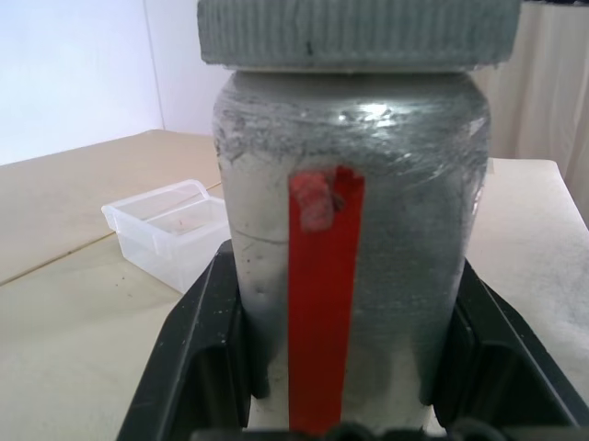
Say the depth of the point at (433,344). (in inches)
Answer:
2.6 in
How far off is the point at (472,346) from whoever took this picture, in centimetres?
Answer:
6.0 cm
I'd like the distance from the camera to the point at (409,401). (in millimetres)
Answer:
69 mm
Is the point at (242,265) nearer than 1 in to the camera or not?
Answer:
no
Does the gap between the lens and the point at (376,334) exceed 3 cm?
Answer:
yes
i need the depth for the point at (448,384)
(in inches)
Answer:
2.6 in
